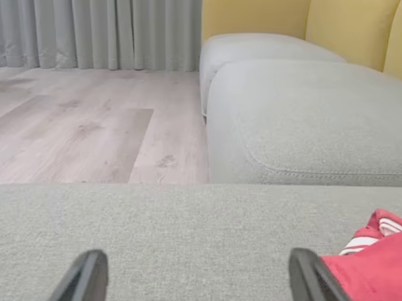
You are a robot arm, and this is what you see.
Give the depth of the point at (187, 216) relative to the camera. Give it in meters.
0.387m
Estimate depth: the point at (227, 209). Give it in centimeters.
40.6cm
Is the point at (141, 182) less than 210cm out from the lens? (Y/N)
Y
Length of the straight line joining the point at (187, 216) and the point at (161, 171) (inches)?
46.5in
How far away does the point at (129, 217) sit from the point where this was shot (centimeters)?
38.4cm
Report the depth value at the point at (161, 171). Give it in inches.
61.5in
